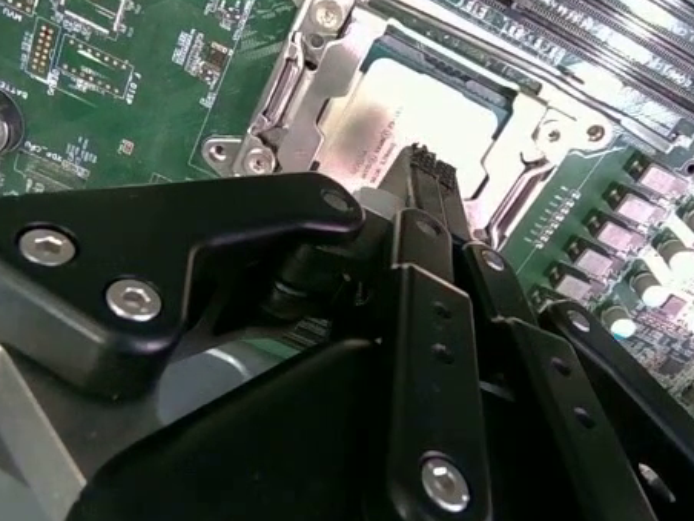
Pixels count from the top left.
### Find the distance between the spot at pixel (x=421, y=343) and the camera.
About 8.4 centimetres

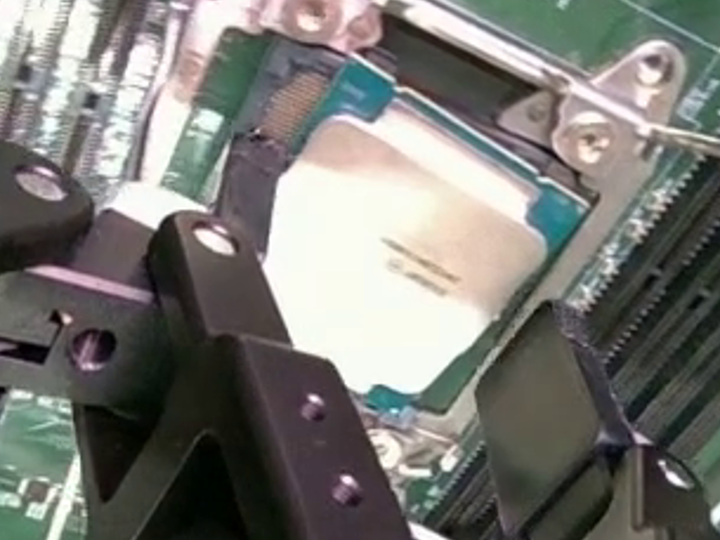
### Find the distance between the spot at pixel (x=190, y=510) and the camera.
About 9.1 centimetres

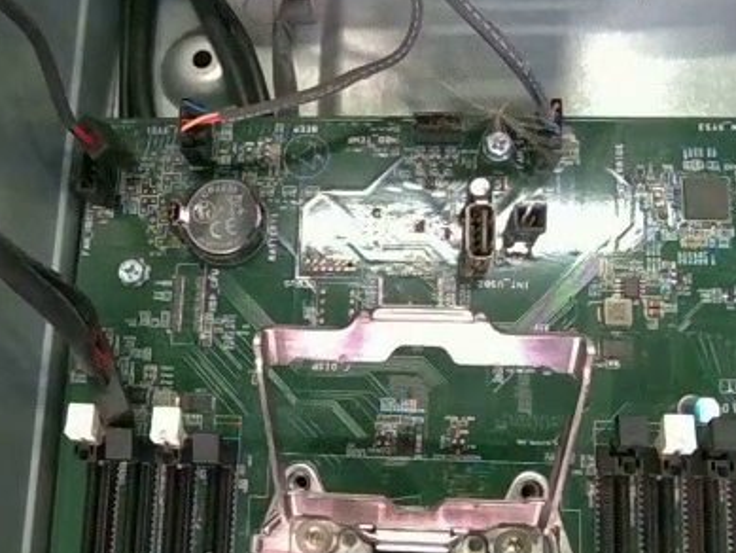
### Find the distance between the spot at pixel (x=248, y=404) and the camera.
About 18.6 centimetres

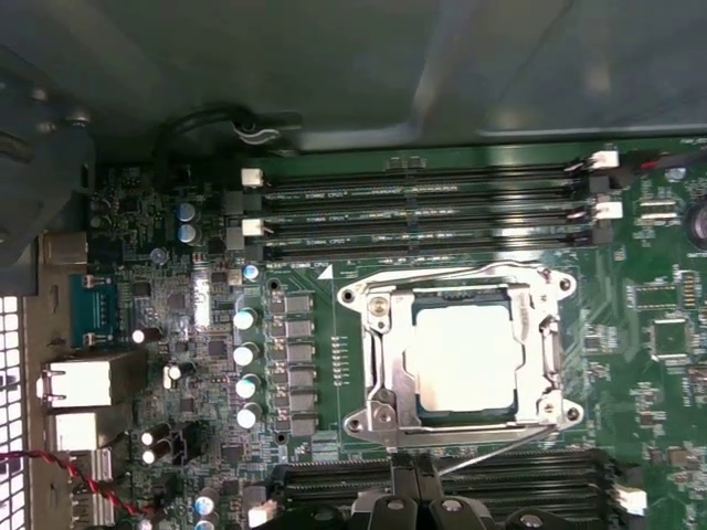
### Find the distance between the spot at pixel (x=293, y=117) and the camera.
About 16.4 centimetres

